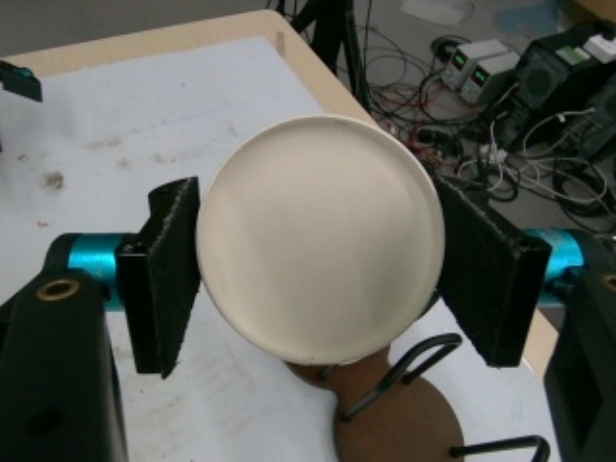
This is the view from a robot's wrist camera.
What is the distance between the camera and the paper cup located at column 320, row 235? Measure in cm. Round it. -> Looks like 10 centimetres.
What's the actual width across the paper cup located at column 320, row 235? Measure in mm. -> Just about 56 millimetres.
